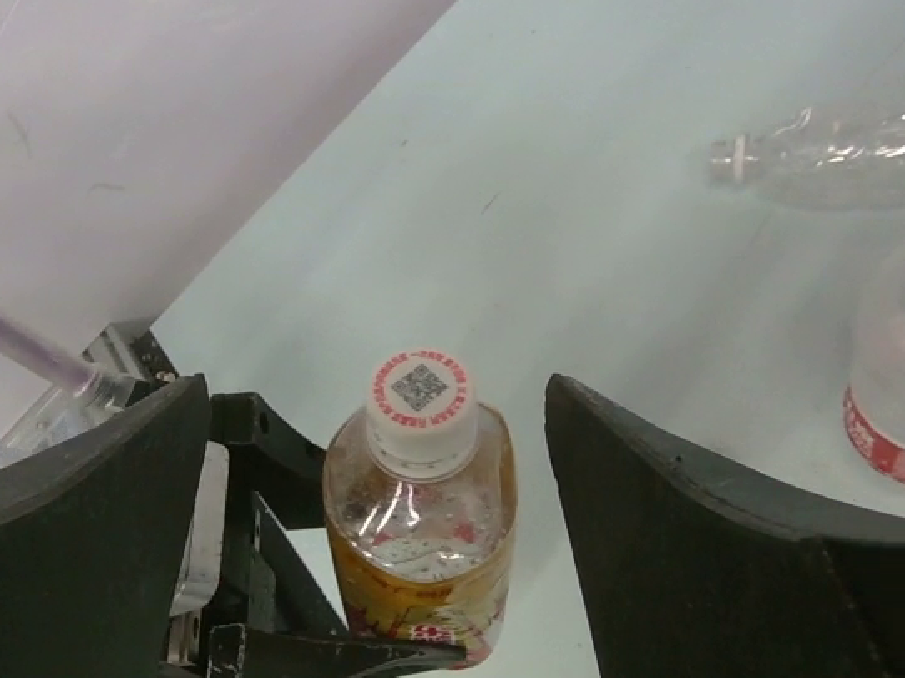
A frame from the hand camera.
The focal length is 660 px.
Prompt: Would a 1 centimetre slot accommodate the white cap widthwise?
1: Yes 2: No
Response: 2

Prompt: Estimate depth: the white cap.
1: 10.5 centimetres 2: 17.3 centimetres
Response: 2

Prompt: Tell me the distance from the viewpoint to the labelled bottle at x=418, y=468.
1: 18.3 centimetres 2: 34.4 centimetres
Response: 1

